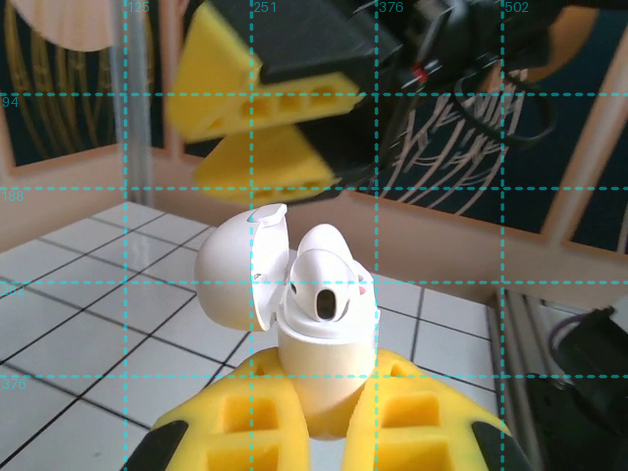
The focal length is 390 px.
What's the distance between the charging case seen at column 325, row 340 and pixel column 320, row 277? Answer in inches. 0.4
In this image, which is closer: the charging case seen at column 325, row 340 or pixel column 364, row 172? charging case seen at column 325, row 340
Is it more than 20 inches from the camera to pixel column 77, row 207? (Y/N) Y
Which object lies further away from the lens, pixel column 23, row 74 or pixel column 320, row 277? pixel column 23, row 74
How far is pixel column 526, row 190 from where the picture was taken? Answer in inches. 23.6
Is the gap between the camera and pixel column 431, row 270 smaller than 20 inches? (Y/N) N
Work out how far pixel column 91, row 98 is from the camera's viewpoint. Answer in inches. 26.4
